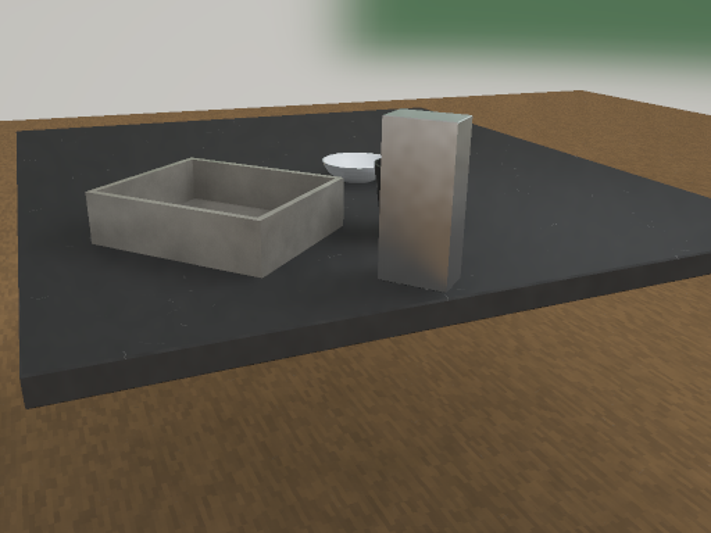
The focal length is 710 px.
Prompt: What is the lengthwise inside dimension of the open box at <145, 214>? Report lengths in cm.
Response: 20

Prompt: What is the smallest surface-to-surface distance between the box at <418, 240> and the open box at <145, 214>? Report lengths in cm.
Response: 10

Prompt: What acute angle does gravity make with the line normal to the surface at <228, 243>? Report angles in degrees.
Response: 90

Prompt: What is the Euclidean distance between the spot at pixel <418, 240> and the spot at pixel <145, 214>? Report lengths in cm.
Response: 29

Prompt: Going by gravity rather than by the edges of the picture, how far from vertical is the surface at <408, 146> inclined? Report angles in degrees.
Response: 0

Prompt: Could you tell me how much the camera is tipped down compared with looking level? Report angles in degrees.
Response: 22

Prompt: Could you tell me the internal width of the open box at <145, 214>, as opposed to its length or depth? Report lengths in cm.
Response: 17

